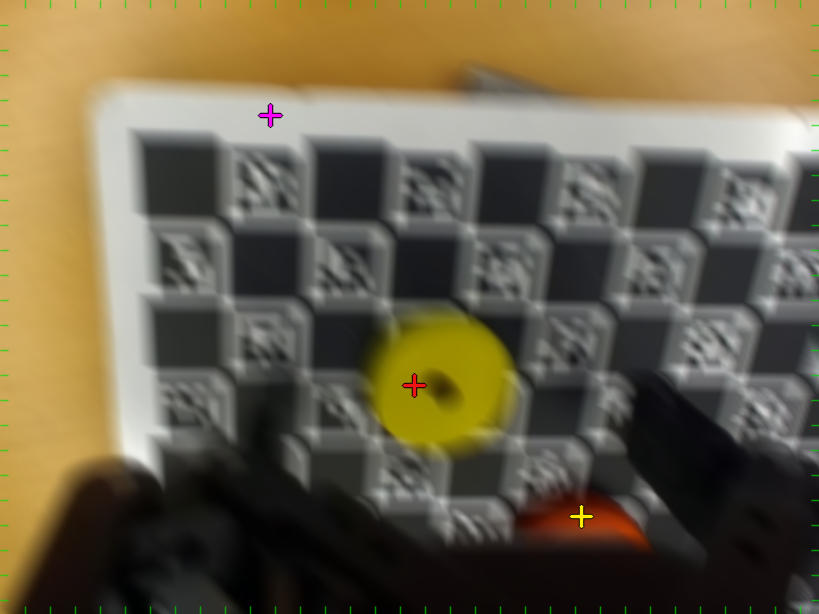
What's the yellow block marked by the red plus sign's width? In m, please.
0.037m
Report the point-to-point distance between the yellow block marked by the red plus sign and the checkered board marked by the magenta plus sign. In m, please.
0.074m
